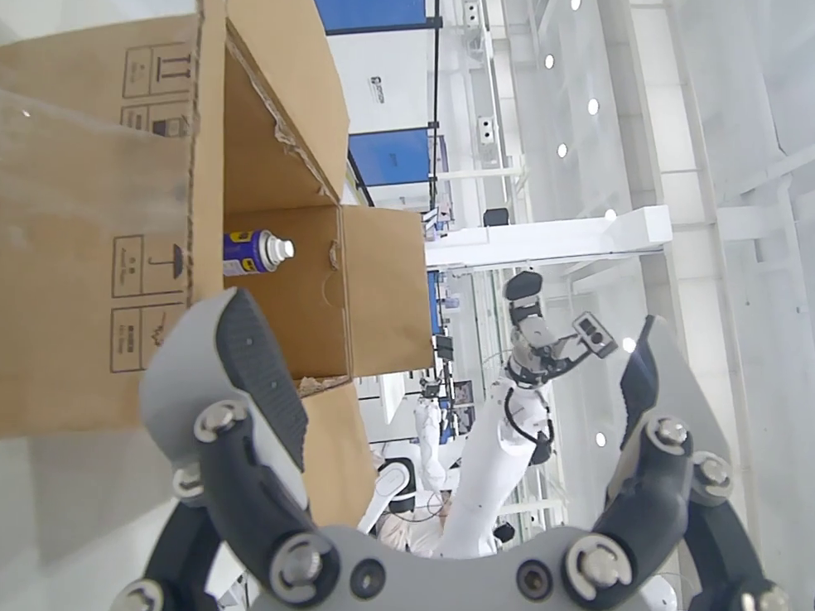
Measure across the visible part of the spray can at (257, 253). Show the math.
Actual size ≈ 4.5 cm
Edges: (256, 231), (259, 273)
Size in the image = √((259 − 256)² + (273 − 231)²) = 42 px
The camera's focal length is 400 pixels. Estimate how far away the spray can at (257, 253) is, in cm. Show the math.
Distance from the camera = focal length × actual size ÷ size in the image = 400 × 4.5 ÷ 42 = 42.9 cm
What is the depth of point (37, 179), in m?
0.202
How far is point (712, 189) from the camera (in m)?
4.697
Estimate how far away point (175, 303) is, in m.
0.199
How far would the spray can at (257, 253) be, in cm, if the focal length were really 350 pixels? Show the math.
Distance from the camera = focal length × actual size ÷ size in the image = 350 × 4.5 ÷ 42 = 37.5 cm
